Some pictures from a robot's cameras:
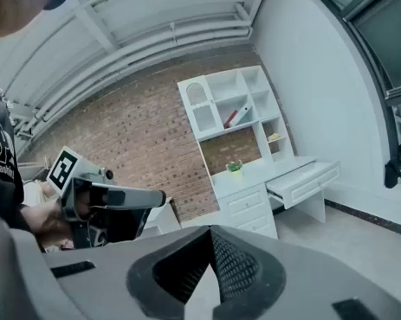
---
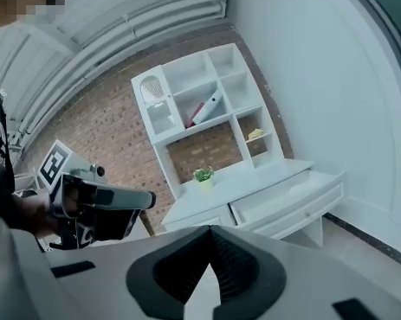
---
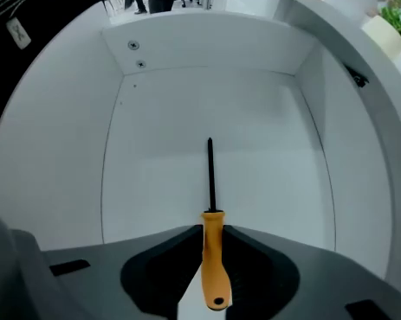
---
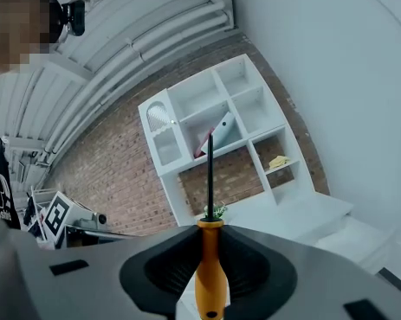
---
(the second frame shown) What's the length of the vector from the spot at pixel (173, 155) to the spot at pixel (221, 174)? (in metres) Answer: 0.54
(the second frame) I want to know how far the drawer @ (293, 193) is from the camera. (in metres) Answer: 0.66
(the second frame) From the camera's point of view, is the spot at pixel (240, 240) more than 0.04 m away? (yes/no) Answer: yes
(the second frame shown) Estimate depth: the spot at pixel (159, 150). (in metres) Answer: 1.15
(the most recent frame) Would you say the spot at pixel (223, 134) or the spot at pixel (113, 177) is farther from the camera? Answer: spot at pixel (113, 177)
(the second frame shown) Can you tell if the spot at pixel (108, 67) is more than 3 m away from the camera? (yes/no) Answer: no
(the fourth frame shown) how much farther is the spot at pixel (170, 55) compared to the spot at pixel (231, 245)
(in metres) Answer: 1.24
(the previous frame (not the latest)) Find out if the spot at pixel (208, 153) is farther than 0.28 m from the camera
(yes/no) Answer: no
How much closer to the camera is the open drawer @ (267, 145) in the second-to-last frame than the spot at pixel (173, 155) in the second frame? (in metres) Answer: 1.22
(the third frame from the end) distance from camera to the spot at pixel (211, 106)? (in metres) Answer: 1.01
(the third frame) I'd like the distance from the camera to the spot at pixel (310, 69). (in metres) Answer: 0.14
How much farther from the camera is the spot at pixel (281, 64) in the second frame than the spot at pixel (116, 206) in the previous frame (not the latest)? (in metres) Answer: 0.76
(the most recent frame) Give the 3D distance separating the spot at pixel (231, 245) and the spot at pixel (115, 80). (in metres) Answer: 1.87
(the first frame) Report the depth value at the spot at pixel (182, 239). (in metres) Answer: 0.08
